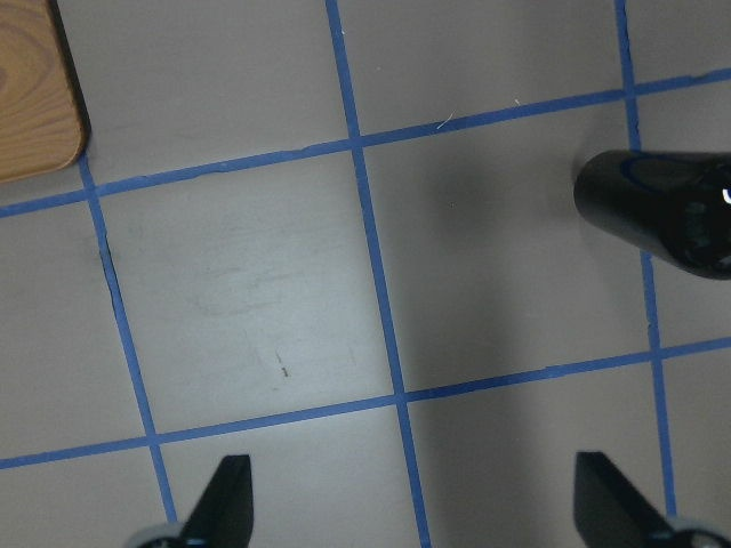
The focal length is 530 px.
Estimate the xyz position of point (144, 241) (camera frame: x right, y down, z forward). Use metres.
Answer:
(-0.204, -0.029, 0.476)

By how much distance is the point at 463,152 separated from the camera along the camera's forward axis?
0.462 meters

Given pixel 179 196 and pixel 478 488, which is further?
pixel 478 488

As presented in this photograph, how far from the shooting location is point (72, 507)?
1.693 feet

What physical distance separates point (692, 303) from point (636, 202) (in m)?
0.197

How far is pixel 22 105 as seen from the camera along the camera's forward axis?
0.456 m

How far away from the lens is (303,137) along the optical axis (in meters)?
0.462

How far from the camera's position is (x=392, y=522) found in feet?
1.692

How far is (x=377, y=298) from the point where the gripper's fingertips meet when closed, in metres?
0.324

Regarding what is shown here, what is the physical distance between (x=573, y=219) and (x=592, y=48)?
0.478 feet

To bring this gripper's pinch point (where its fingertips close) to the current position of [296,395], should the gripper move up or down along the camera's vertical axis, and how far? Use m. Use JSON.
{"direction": "down", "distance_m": 0.057}

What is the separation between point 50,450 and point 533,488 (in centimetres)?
46.7

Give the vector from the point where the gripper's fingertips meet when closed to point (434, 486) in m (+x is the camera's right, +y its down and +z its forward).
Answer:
(0.050, 0.148, 0.349)

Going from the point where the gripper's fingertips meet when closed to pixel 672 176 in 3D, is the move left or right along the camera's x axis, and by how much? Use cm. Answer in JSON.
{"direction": "right", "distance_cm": 16.8}

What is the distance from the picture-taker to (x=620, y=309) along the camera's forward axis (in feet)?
1.581

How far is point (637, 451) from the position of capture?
1.648ft

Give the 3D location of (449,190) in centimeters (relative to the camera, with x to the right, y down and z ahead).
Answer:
(7.0, -7.4, 46.7)

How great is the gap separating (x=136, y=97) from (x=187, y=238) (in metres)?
0.128

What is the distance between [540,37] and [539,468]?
0.393m

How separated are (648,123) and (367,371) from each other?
33.2 centimetres

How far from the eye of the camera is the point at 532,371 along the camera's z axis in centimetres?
49.2

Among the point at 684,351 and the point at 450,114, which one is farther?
the point at 684,351

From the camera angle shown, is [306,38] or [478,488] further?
[478,488]

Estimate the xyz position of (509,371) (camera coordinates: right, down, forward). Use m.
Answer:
(0.130, 0.092, 0.492)

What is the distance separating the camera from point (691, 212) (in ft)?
0.951
